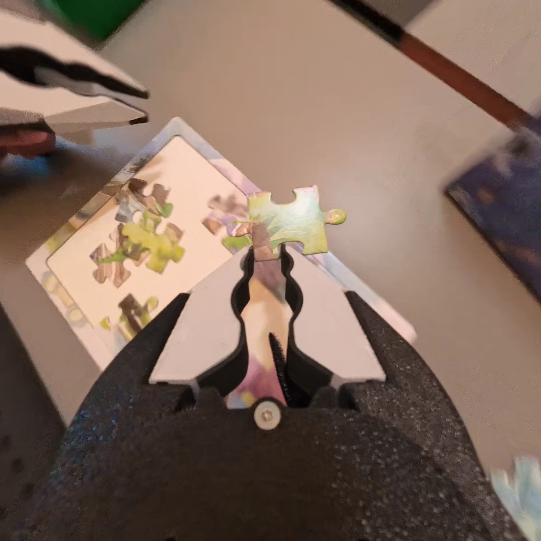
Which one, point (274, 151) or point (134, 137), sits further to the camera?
point (134, 137)

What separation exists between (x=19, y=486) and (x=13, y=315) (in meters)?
0.144

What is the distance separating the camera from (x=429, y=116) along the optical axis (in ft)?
0.669

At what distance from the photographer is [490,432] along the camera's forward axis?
6.33 inches

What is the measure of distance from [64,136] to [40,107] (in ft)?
0.156

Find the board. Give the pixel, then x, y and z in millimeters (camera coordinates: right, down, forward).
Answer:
(190, 164), at (-80, -106, 227)

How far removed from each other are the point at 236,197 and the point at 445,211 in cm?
18.1

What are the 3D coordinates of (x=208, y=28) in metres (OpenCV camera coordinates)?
(-0.068, -0.269, 0.252)

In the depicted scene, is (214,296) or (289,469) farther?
(214,296)

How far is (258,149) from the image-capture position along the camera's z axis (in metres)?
0.220

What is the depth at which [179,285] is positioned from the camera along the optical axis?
207mm

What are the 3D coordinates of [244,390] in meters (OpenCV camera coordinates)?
(-0.021, 0.098, 0.185)

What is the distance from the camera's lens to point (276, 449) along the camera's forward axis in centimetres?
4.6

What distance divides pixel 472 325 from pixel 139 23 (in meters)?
0.461

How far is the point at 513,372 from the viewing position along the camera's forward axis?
0.165 m

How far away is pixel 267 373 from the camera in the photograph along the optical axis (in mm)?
185

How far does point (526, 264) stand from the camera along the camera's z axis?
0.165m
